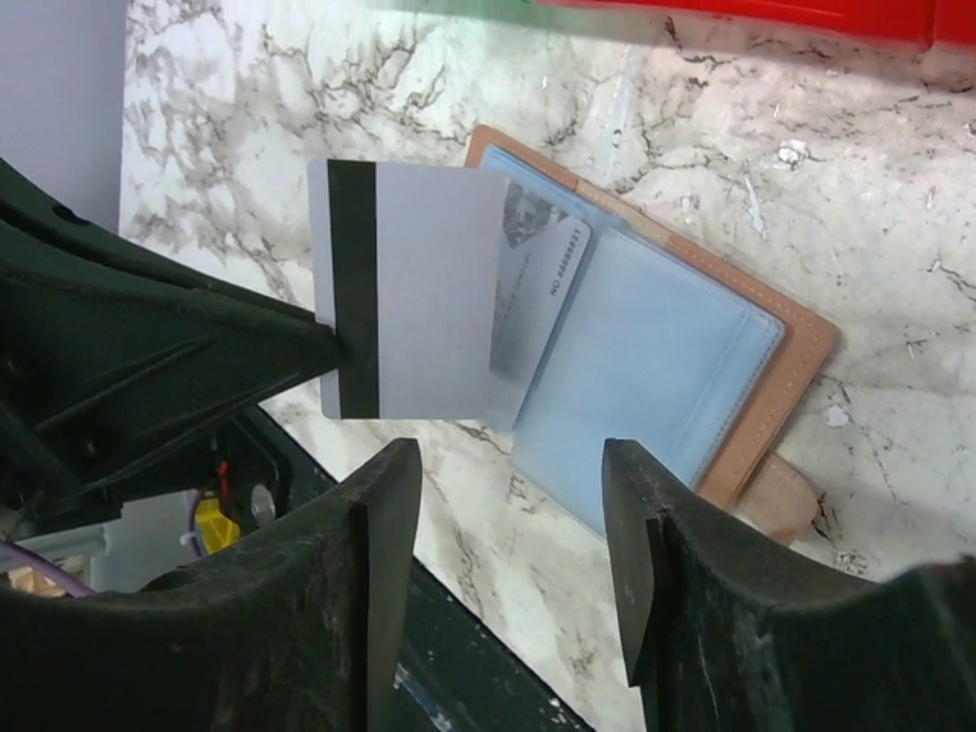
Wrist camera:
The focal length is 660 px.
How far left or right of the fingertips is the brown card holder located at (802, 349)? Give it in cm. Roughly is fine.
Something like 8 centimetres to the right.

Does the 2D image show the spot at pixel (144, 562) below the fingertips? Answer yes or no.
Yes.

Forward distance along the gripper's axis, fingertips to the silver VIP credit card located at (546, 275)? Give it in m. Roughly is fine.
It's 0.09 metres.

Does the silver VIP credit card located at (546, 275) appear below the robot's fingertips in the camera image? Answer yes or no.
No.

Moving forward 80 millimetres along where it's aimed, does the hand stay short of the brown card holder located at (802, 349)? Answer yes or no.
no

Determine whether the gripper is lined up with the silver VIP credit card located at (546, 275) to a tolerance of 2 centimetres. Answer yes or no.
no

